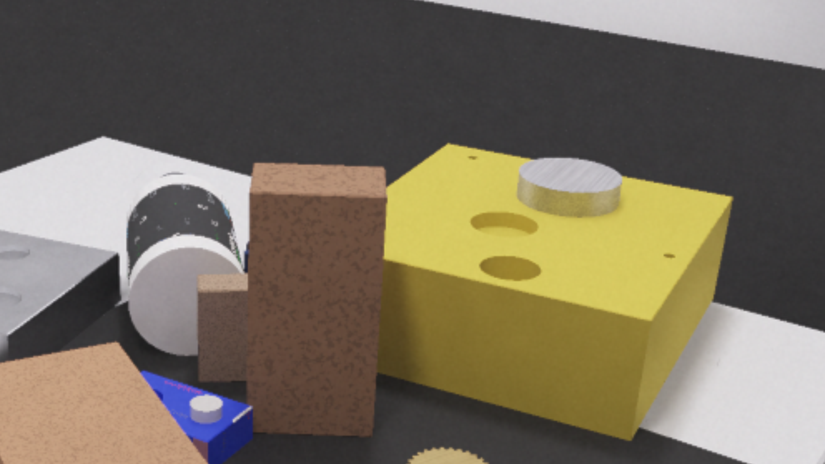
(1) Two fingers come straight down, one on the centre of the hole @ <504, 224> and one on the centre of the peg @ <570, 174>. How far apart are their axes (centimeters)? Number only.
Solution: 5.6
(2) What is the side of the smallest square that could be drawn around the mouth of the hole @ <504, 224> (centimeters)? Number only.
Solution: 3.5
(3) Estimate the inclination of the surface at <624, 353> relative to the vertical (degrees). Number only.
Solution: 0
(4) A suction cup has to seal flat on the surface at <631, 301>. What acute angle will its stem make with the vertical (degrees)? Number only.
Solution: 0
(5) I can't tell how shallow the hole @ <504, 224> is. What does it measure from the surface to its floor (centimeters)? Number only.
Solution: 0.8
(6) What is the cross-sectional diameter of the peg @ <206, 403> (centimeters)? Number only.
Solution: 1.4
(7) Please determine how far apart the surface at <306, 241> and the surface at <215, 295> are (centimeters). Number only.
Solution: 8.0
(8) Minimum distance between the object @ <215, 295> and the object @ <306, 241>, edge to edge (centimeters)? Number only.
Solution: 1.2
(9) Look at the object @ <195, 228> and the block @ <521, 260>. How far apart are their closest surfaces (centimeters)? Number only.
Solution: 3.0
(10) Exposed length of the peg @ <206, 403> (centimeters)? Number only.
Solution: 0.6
